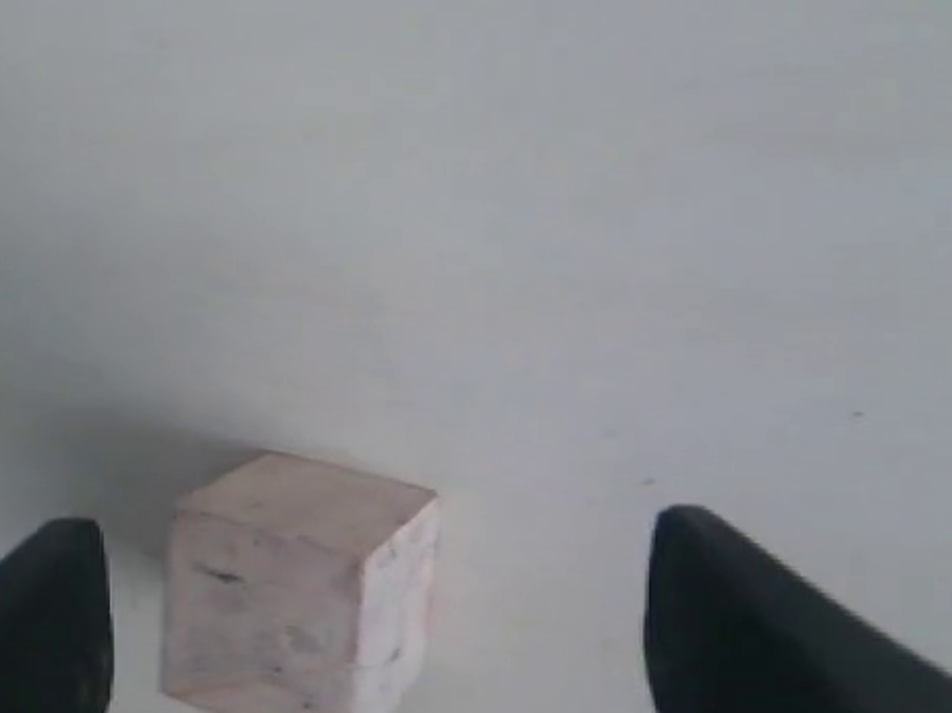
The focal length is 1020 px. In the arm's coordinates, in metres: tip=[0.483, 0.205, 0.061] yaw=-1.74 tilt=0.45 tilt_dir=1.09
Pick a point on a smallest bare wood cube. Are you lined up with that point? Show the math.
Smallest bare wood cube: at (301, 560)
Where the gripper would land: (546, 400)
Offset right in the picture ~ -0.032 m
Offset up in the picture ~ -0.023 m
Picture right, in the arm's axes = (cos(yaw), sin(yaw)) = (cos(-1.74), sin(-1.74)) = (-0.168, -0.986)
Picture up, in the arm's axes = (-sin(yaw), cos(yaw)) = (0.986, -0.168)
Move = offset right * picture right + offset up * picture up = -0.032 * (-0.168, -0.986) + (-0.023) * (0.986, -0.168) = (-0.017, 0.035) m
New position = tip + move = (0.483, 0.205) + (-0.017, 0.035) = (0.466, 0.240) m
Distance to move = sqrt((-0.017)**2 + 0.035**2) = 0.039 m
Lined up (within 0.02 m)? 0.039 >= 0.02, so no
